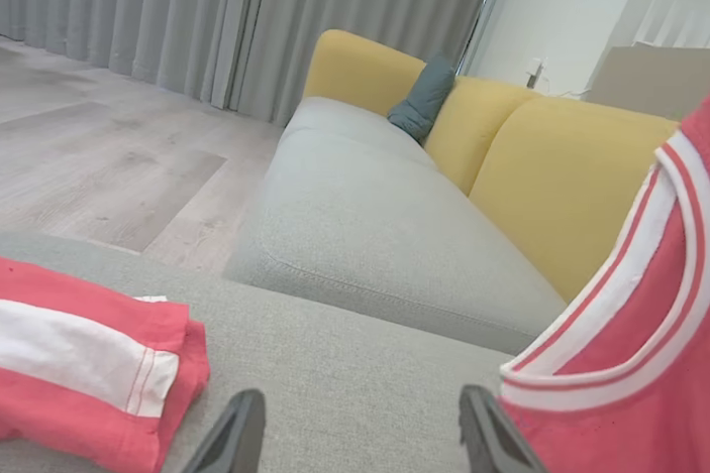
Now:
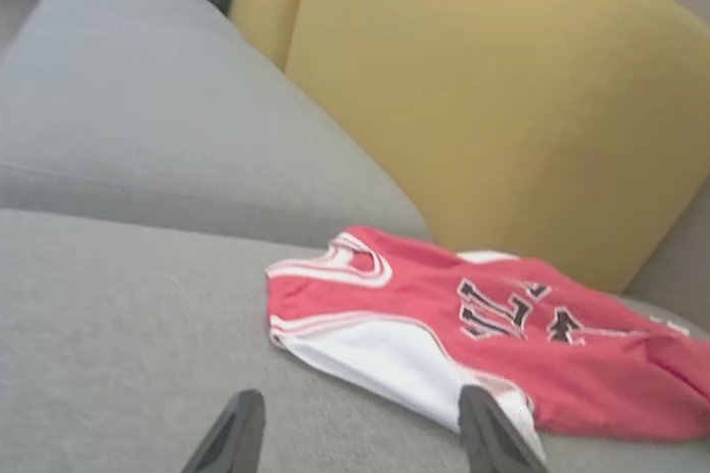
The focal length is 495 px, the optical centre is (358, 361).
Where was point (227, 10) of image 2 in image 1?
[423, 143]
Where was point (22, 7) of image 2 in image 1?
[261, 130]
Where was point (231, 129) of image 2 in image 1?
[437, 250]
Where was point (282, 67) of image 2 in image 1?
[468, 194]
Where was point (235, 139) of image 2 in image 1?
[440, 258]
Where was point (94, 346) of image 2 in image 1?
[375, 396]
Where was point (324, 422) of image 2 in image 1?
out of view
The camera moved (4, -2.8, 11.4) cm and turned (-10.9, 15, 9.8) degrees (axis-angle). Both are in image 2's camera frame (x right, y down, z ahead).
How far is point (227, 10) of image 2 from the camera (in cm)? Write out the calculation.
In image 1: (423, 143)
Lens distortion: too large to triangulate
Depth ≈ 193.4 cm
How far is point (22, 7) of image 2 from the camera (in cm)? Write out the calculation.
In image 1: (261, 130)
Lens distortion: too large to triangulate
Depth ≈ 238.0 cm
